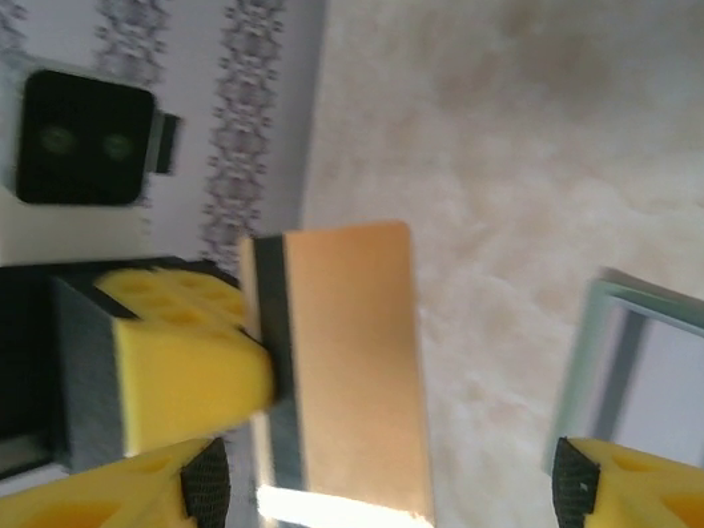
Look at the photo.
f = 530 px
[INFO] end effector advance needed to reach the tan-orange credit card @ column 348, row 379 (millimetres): 28
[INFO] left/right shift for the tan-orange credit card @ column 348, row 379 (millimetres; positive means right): -10
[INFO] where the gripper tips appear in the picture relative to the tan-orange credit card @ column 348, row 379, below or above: below
